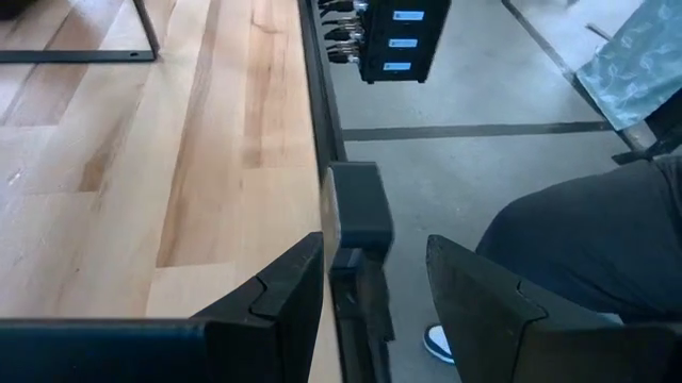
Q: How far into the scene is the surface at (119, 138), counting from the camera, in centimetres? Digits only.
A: 23.9
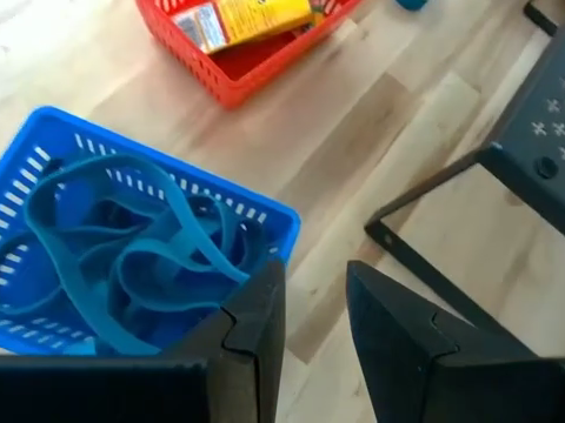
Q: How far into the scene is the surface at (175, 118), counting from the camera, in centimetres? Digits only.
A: 27.0
